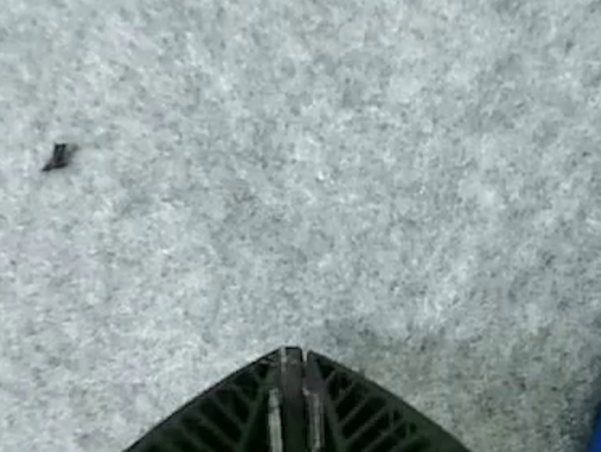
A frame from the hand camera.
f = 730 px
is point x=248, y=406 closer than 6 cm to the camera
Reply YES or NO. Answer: NO
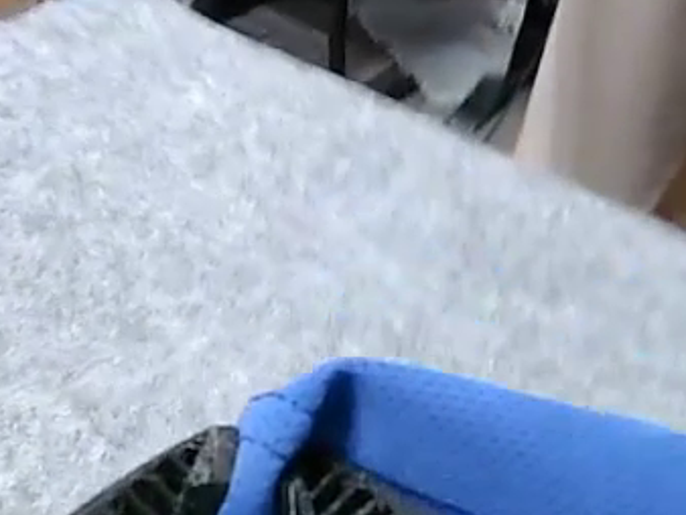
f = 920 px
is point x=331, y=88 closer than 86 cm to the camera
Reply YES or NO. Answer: YES
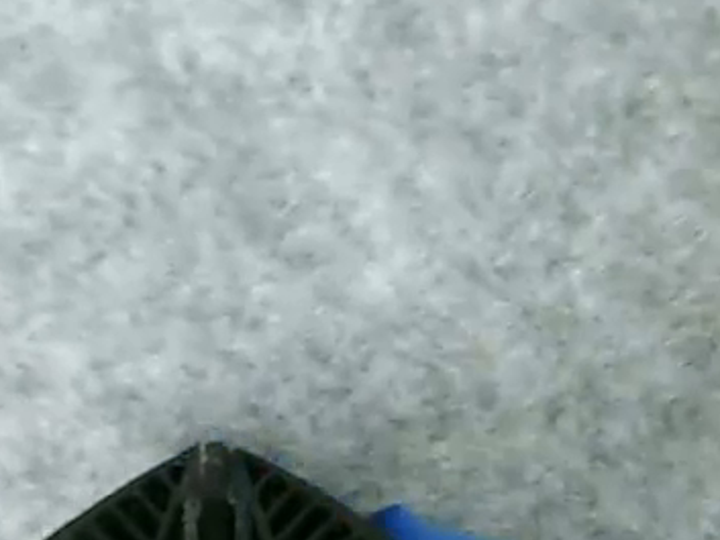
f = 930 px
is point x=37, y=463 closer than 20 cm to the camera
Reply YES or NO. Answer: YES
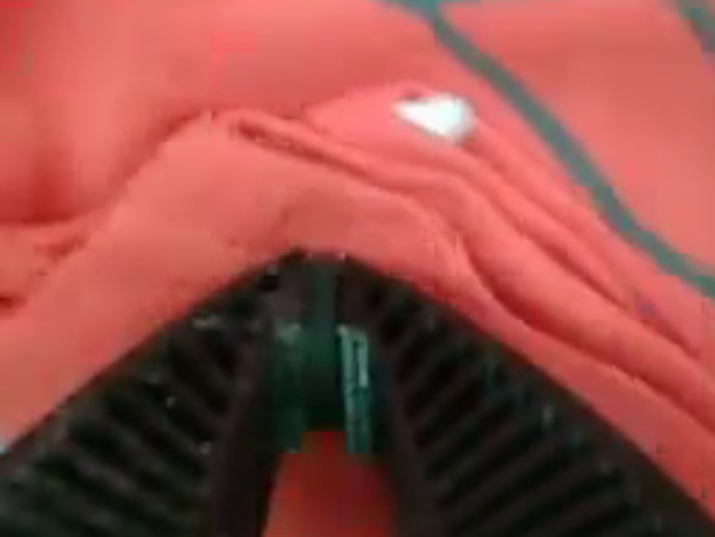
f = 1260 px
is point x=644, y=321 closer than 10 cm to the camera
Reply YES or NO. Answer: NO
